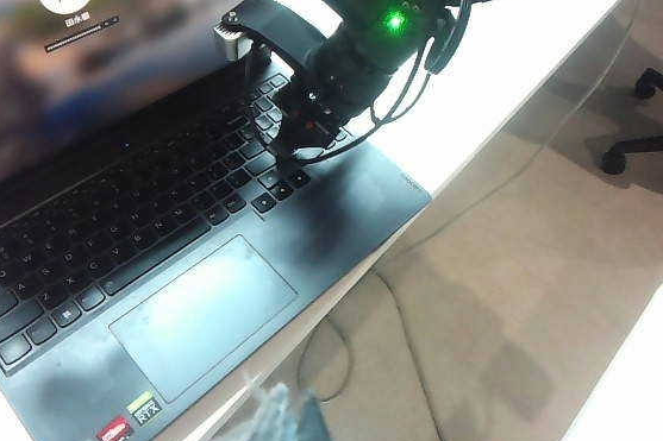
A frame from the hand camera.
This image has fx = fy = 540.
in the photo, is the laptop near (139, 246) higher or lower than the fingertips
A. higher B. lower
A

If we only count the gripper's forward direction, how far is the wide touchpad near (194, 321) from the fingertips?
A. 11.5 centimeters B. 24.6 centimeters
B

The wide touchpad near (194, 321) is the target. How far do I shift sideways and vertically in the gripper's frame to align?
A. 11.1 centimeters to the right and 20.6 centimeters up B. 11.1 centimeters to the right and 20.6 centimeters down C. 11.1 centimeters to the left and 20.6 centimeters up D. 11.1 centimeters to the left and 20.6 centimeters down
D

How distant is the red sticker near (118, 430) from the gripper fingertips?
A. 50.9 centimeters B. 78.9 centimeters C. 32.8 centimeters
C

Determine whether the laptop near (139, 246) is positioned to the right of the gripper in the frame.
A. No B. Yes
A

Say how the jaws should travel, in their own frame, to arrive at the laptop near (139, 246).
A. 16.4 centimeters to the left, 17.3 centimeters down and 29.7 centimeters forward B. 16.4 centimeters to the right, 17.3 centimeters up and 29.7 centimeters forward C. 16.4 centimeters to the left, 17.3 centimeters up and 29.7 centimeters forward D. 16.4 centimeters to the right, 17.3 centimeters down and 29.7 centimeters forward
A

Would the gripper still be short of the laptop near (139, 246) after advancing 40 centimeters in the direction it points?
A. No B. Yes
A

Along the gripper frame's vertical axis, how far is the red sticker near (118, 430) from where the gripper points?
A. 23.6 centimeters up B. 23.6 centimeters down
B

